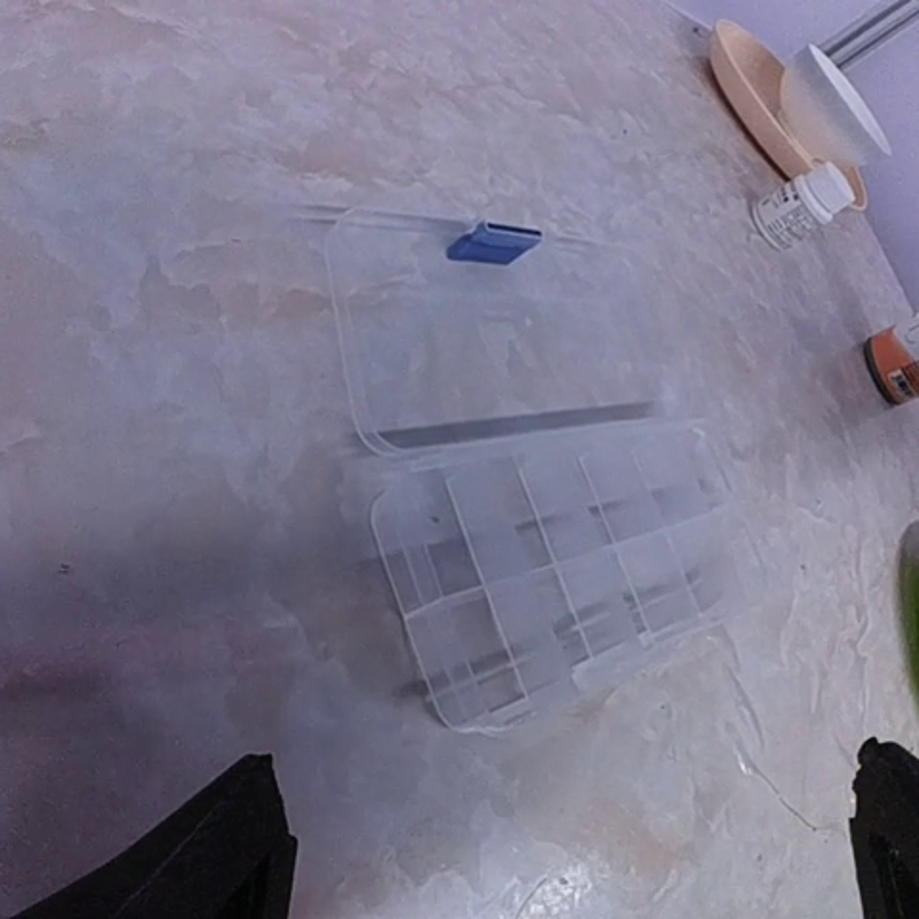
- which direction does the lid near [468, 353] need to be dragged to reach the small white bottle, right or left?
A) right
B) left
- A
- Considering only the vertical axis of the image, is the small white bottle down or up from the lid?
A) up
B) down
- A
- Depth relative to the camera, the lid vs the small white bottle: closer or farther?
A) farther
B) closer
- B
